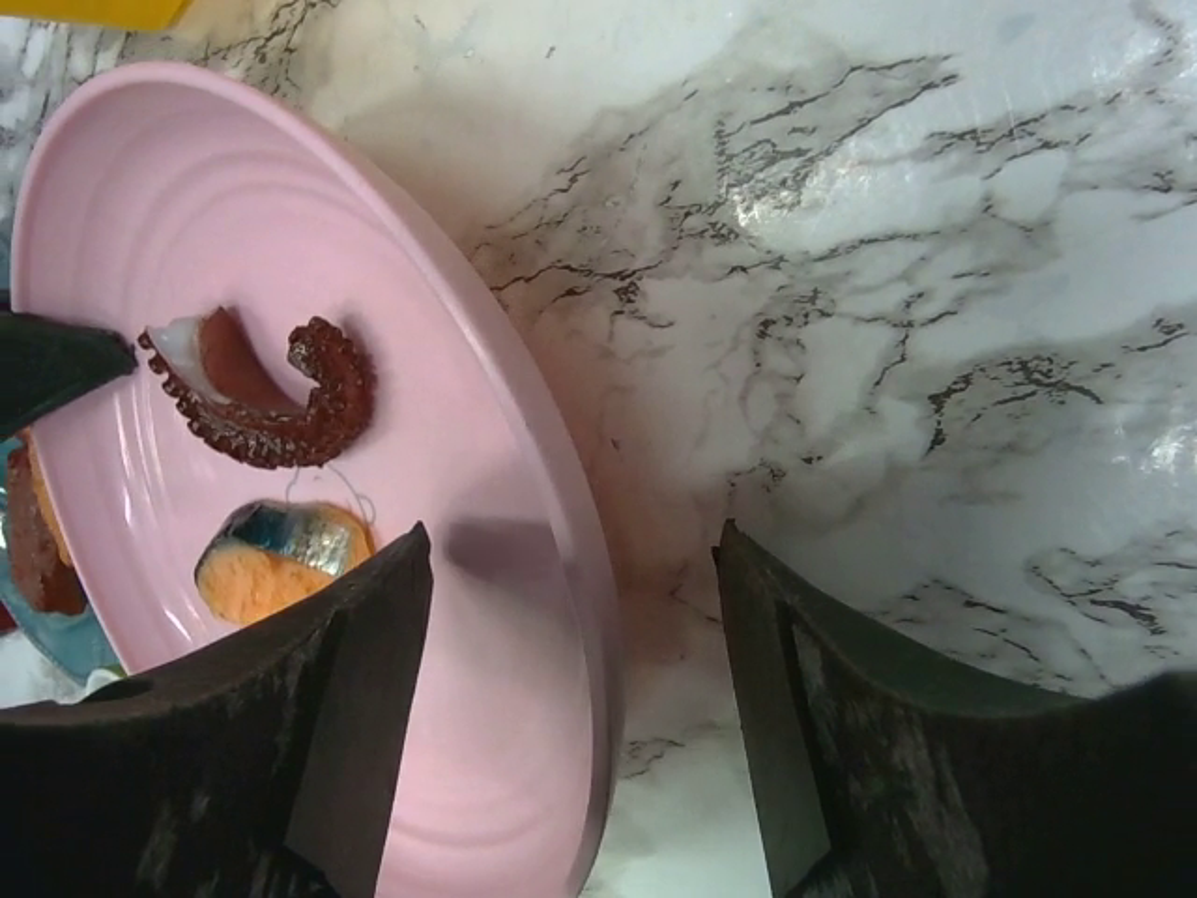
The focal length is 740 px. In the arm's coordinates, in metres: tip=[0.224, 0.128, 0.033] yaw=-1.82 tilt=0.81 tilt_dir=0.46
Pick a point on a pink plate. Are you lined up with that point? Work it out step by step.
Pink plate: pixel (180, 195)
Going straight down, the gripper lands at: (627, 519)
Error right in the picture ~ -0.094 m
Error up in the picture ~ 0.071 m
Picture right, in the arm's axes = (cos(yaw), sin(yaw)) = (cos(-1.82), sin(-1.82)) = (-0.247, -0.969)
Picture up, in the arm's axes = (-sin(yaw), cos(yaw)) = (0.969, -0.247)
Move = error right * picture right + error up * picture up = -0.094 * (-0.247, -0.969) + 0.071 * (0.969, -0.247) = (0.092, 0.074) m
New position = tip + move = (0.224, 0.128) + (0.092, 0.074) = (0.316, 0.202) m
Length of the move = sqrt(0.092**2 + 0.074**2) = 0.118 m
Lined up (within 0.02 m)? 0.118 >= 0.02, so no
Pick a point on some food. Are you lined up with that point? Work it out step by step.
Food: pixel (230, 403)
Going straight down, the gripper lands at: (627, 519)
Error right in the picture ~ -0.077 m
Error up in the picture ~ 0.026 m
Picture right, in the arm's axes = (cos(yaw), sin(yaw)) = (cos(-1.82), sin(-1.82)) = (-0.247, -0.969)
Picture up, in the arm's axes = (-sin(yaw), cos(yaw)) = (0.969, -0.247)
Move = error right * picture right + error up * picture up = -0.077 * (-0.247, -0.969) + 0.026 * (0.969, -0.247) = (0.044, 0.068) m
New position = tip + move = (0.224, 0.128) + (0.044, 0.068) = (0.268, 0.196) m
Length of the move = sqrt(0.044**2 + 0.068**2) = 0.081 m
Lined up (within 0.02 m)? 0.081 >= 0.02, so no
